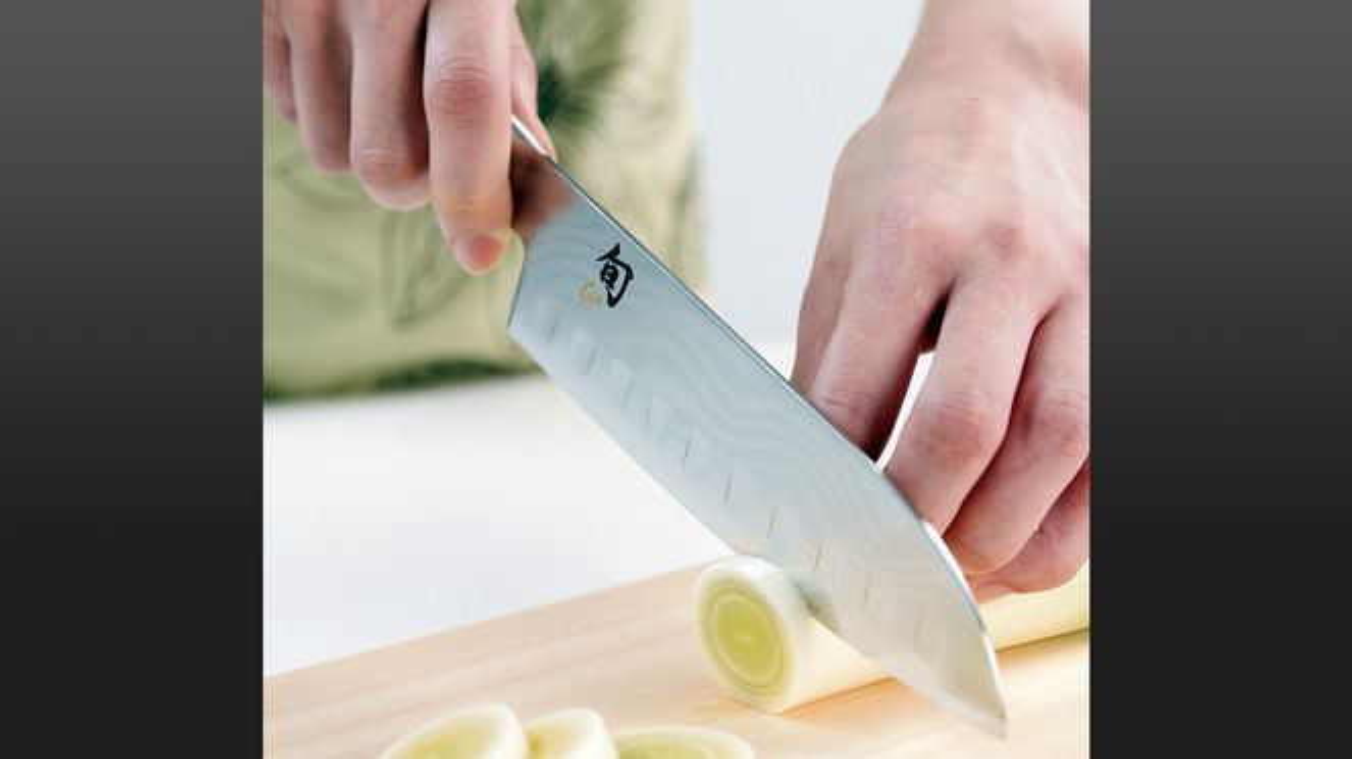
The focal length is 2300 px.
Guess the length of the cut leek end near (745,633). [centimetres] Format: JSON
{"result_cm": 4.3}
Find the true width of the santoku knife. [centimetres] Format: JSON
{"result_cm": 4.0}
